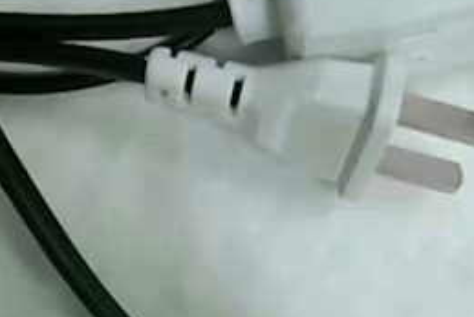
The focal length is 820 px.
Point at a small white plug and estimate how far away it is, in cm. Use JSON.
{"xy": [326, 114], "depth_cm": 12.7}
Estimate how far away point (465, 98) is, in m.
0.15
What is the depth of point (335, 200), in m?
0.14
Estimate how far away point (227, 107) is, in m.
0.13
